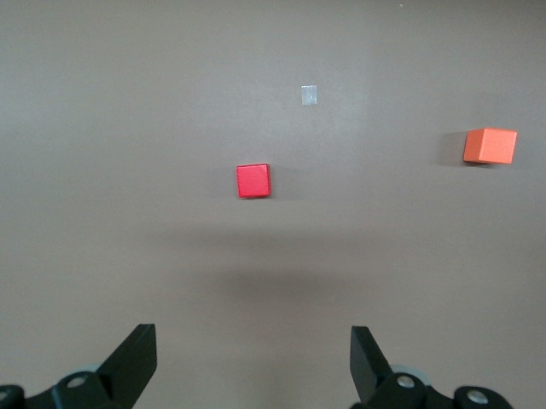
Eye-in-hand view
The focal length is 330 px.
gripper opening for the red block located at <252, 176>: 50mm.
